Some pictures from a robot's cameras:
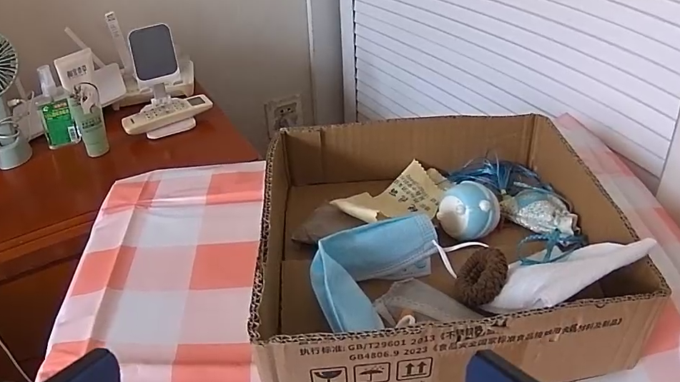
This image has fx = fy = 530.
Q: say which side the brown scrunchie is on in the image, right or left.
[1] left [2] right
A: 2
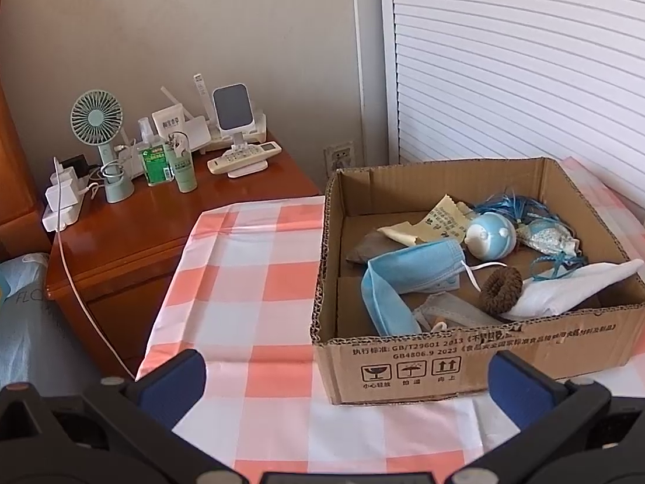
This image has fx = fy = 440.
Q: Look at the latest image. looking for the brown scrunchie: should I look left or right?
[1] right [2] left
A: 1
